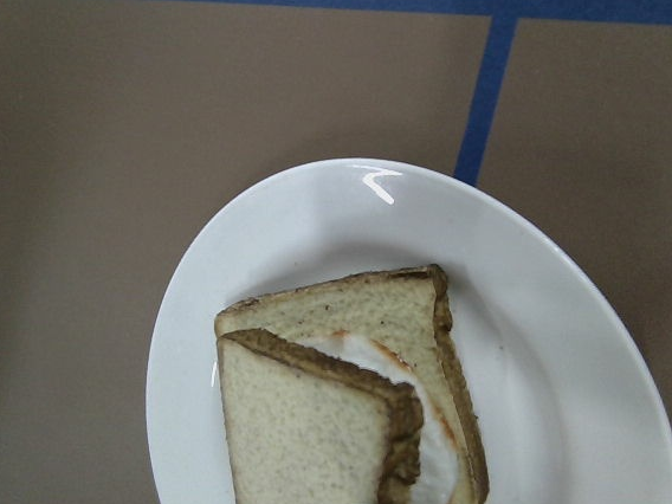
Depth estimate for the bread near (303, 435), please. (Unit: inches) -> 7.2 inches
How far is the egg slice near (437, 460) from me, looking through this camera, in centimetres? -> 20.0 centimetres
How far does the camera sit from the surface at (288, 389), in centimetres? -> 18.6 centimetres
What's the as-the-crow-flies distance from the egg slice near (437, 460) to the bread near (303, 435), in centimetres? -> 5.3 centimetres
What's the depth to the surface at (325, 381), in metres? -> 0.173 metres
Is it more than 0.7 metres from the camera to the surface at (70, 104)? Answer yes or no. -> No
